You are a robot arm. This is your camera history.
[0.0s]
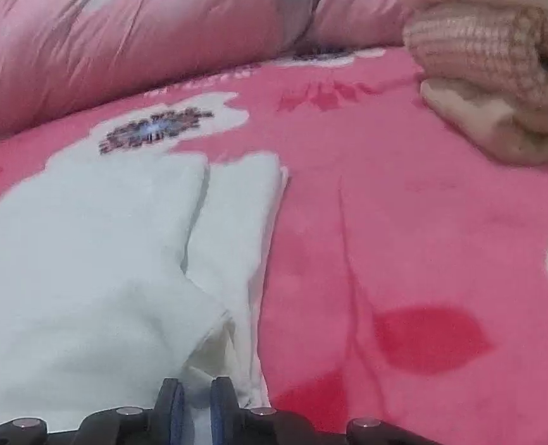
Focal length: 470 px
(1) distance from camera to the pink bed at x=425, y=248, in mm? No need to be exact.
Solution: ~237 mm
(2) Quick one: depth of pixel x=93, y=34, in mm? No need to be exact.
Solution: ~658 mm
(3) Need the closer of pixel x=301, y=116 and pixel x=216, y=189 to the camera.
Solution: Pixel x=216, y=189
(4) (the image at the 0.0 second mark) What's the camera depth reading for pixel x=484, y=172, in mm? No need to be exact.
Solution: ~318 mm
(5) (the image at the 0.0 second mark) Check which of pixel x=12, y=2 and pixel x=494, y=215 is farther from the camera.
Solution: Pixel x=12, y=2
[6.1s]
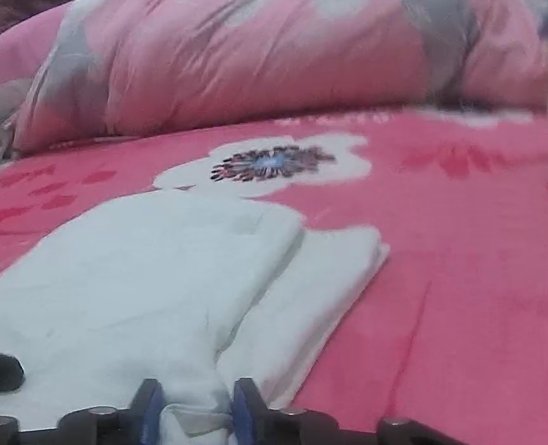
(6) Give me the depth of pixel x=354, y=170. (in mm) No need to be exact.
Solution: ~485 mm
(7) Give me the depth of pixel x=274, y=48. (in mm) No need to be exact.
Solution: ~677 mm
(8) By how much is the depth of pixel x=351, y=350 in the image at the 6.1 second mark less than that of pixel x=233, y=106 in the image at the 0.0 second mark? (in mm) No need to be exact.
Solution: 359 mm
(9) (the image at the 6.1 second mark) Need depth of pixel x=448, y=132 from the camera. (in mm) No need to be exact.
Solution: ~593 mm
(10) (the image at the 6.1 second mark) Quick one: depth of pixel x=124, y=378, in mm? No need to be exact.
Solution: ~152 mm
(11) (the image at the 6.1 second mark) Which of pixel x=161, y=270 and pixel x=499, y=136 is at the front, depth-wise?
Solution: Pixel x=161, y=270
